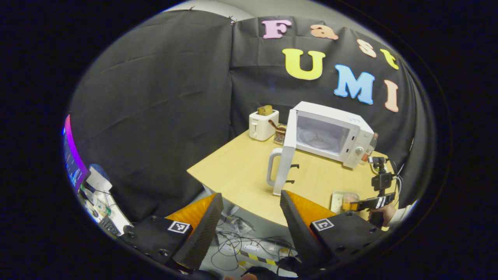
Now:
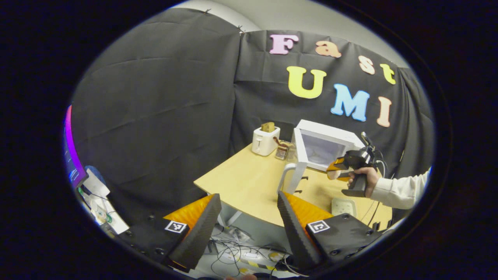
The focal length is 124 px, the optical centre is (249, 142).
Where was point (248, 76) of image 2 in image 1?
[243, 61]
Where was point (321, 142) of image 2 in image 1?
[325, 126]
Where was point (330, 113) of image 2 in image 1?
[334, 95]
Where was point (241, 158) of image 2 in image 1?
[237, 144]
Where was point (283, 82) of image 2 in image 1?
[279, 64]
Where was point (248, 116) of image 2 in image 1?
[246, 101]
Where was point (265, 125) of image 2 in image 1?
[261, 109]
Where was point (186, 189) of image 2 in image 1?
[187, 178]
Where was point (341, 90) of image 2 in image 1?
[343, 71]
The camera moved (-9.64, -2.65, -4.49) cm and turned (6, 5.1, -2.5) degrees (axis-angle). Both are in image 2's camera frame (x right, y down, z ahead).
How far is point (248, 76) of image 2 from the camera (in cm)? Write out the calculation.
Same point in image 1: (243, 61)
Lens distortion: too large to triangulate
Depth: about 108.9 cm
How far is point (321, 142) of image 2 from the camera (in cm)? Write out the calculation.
Same point in image 1: (325, 126)
Lens distortion: too large to triangulate
Depth: about 78.2 cm
